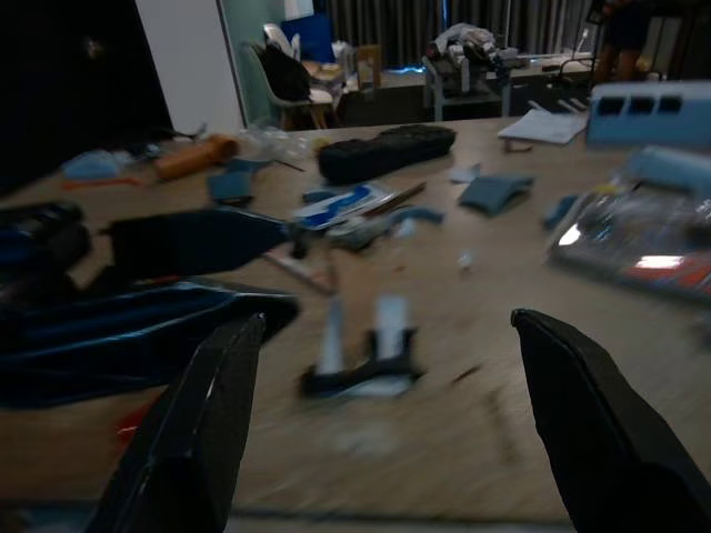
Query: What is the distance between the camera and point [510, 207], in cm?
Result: Approximately 44.9 centimeters.
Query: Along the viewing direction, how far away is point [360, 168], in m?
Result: Estimated at 0.558 meters.
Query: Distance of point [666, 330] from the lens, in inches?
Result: The depth is 10.8 inches.
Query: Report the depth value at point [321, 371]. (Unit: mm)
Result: Roughly 280 millimeters from the viewpoint.
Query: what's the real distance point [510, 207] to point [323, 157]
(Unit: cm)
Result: Around 23.1 centimeters, point to point.
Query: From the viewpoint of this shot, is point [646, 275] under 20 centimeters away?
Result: no
